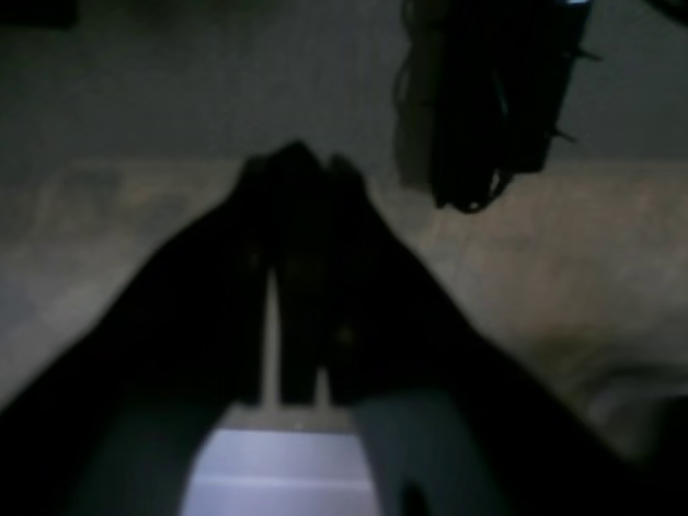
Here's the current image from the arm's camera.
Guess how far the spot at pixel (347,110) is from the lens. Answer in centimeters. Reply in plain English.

The spot at pixel (347,110) lies at roughly 66.1 centimeters from the camera.

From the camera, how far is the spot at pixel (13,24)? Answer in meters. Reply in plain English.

In camera coordinates, the spot at pixel (13,24) has a depth of 0.506 meters.

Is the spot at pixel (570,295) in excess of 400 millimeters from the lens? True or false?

True

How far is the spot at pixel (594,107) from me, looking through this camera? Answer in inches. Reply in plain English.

From the lens, the spot at pixel (594,107) is about 26.8 inches away.

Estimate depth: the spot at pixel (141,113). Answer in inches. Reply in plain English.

From the viewpoint of this photo, the spot at pixel (141,113) is 25.4 inches away.

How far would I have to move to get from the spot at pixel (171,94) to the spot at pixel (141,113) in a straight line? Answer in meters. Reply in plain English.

distance from the spot at pixel (171,94) to the spot at pixel (141,113) is roughly 0.044 meters

